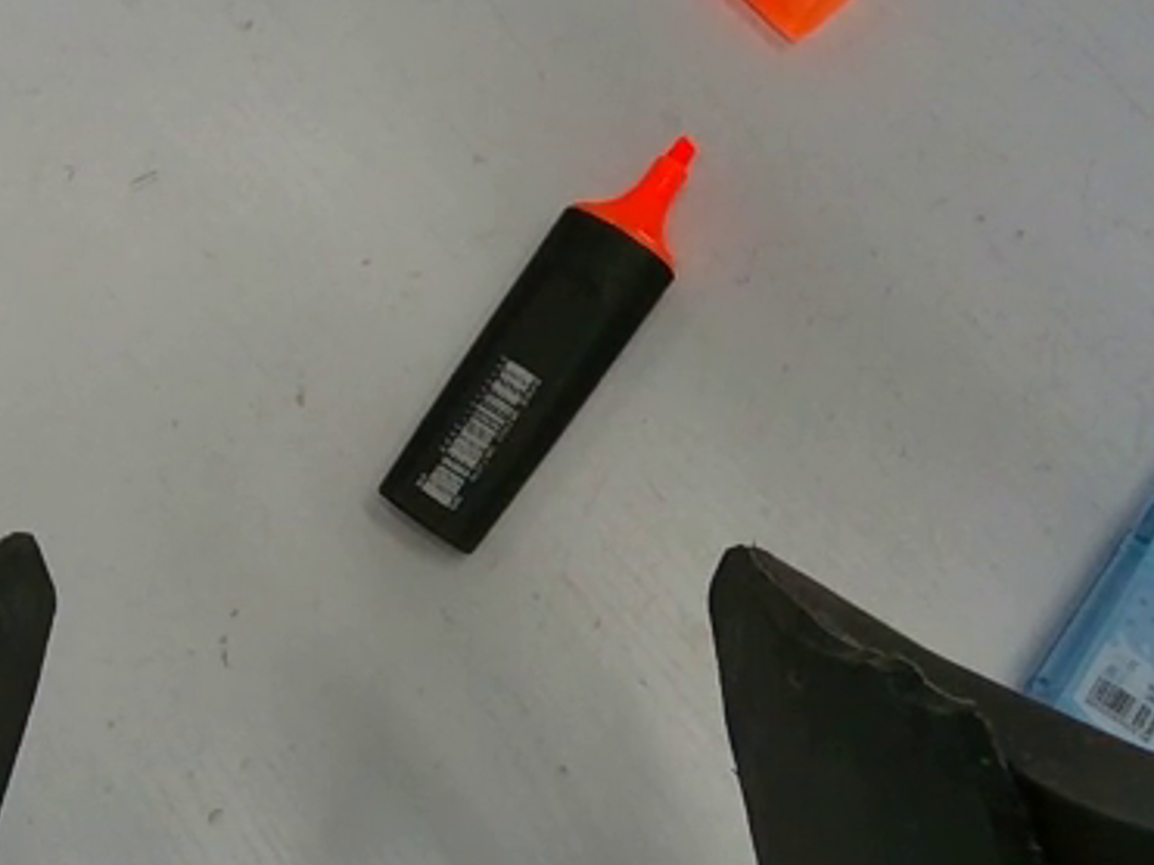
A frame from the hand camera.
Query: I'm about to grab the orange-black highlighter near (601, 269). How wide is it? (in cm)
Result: I'd say 2.5 cm.
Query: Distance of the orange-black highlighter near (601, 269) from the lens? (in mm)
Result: The camera is 251 mm from the orange-black highlighter near (601, 269).
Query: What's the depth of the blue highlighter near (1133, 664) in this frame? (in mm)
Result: It's about 223 mm away.
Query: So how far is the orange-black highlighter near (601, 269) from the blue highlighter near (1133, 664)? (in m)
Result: Straight line: 0.125 m.
